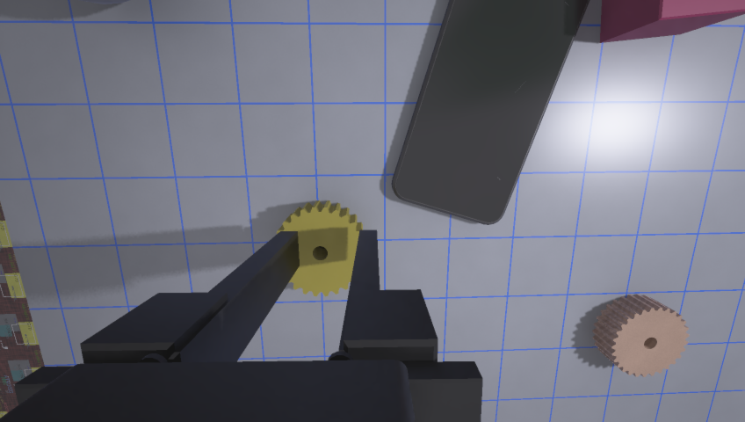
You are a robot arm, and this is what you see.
L/R offset from the fingertips to the gear located at (640,335)	right by 192 millimetres
the gear located at (329,236) separation from fingertips	12 millimetres
TCP to the gear located at (640,335) along tool axis	26 millimetres
